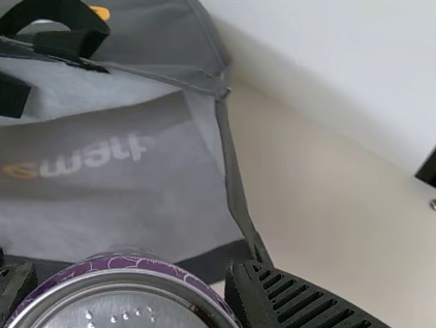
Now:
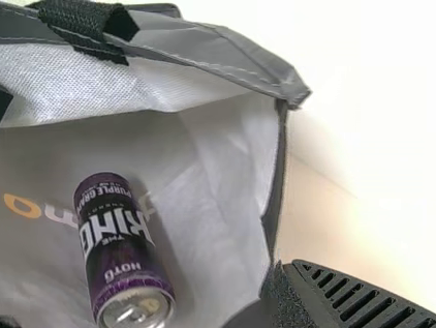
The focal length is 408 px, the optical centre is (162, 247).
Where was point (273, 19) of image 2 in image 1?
out of view
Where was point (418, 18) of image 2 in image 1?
out of view
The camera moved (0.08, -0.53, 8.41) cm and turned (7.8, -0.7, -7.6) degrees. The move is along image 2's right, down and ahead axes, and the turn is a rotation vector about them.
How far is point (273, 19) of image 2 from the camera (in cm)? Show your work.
Match in image 1: out of view, so can't triangulate
Depth by eye ≈ 37.5 cm
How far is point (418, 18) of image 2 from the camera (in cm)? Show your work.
Match in image 1: out of view, so can't triangulate
Depth by eye ≈ 28.3 cm
